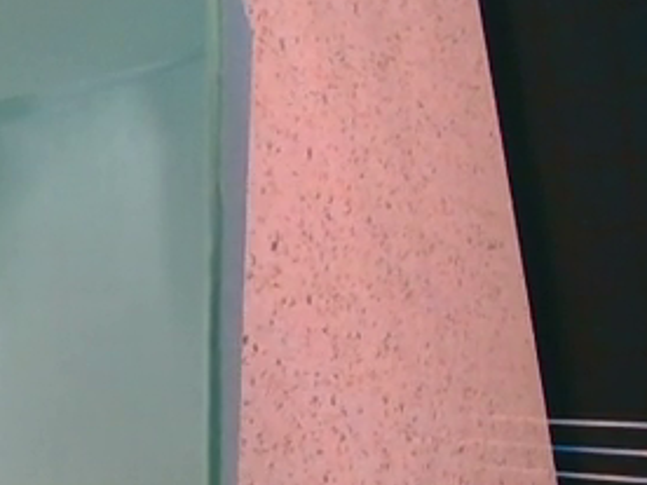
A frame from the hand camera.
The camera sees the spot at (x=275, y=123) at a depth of 32.5cm.
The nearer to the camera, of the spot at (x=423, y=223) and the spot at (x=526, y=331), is the spot at (x=423, y=223).
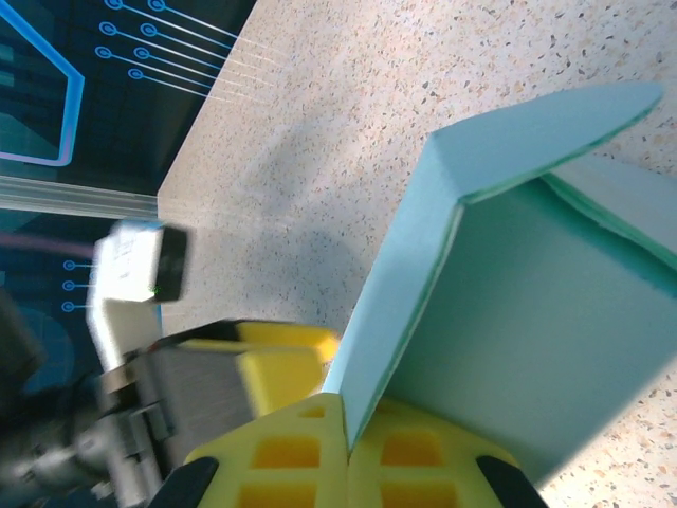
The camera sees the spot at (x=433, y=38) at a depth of 23.4cm.
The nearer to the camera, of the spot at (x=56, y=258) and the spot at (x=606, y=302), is the spot at (x=606, y=302).
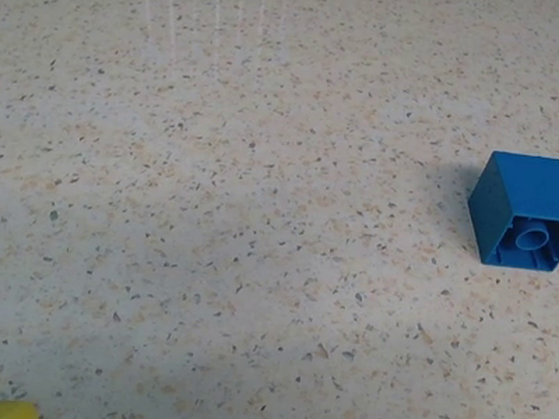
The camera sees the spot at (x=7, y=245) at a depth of 21.2cm.
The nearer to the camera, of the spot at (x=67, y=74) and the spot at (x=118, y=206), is the spot at (x=118, y=206).
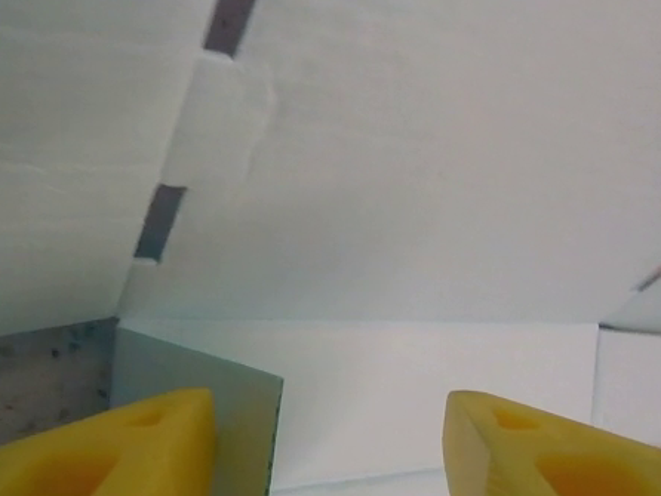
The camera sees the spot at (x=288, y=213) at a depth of 11.3cm.
